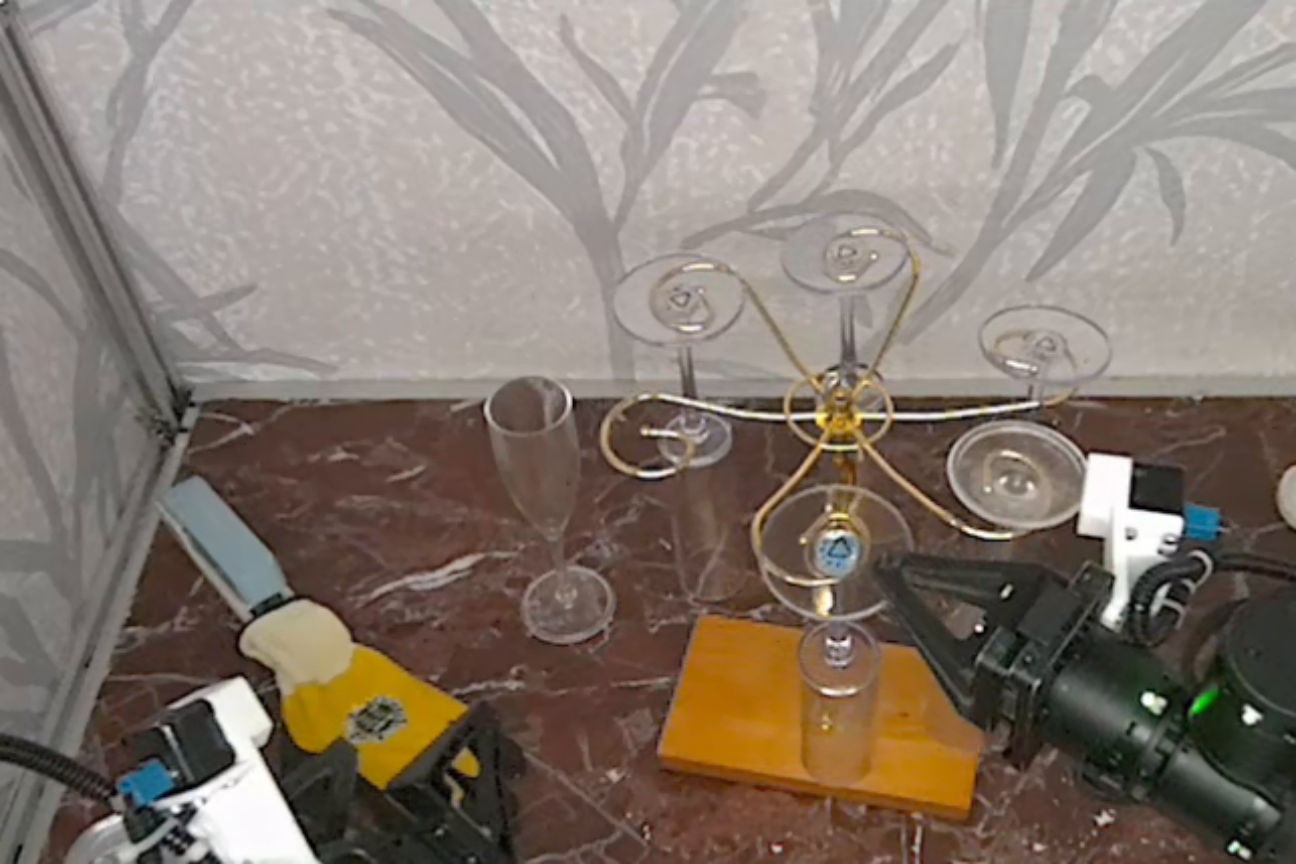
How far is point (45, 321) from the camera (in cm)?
111.5
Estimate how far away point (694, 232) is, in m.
1.169
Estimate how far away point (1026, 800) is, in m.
0.998
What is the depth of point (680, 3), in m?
1.014
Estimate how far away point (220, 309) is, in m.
1.213
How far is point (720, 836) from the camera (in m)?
0.978
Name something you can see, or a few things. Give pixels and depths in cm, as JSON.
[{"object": "back-left clear wine glass", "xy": [674, 311], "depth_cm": 79.6}, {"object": "back-right clear wine glass", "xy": [1045, 351], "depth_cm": 80.0}, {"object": "back-centre clear wine glass", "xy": [835, 258], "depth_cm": 83.0}]
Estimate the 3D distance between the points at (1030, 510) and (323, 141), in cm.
65.7
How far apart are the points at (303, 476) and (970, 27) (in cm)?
62.3
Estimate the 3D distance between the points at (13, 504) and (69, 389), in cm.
12.1
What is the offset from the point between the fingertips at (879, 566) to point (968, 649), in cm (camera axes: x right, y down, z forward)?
3.6, 3.4, -4.8
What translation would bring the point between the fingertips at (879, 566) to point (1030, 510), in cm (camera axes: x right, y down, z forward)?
7.5, -2.6, 3.7
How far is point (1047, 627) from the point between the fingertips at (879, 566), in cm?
10.1
